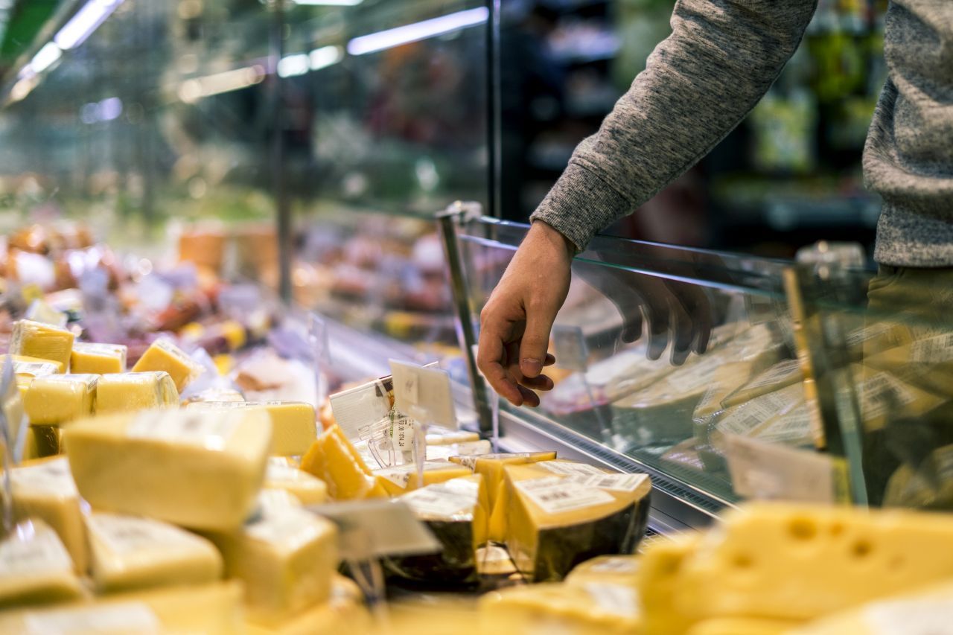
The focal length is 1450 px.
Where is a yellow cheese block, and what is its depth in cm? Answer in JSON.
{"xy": [173, 464], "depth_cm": 95.6}
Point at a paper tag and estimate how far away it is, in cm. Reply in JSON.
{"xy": [95, 620], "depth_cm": 87.4}
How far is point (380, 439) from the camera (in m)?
1.258
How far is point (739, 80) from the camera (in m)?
1.286
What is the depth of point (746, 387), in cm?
118.8
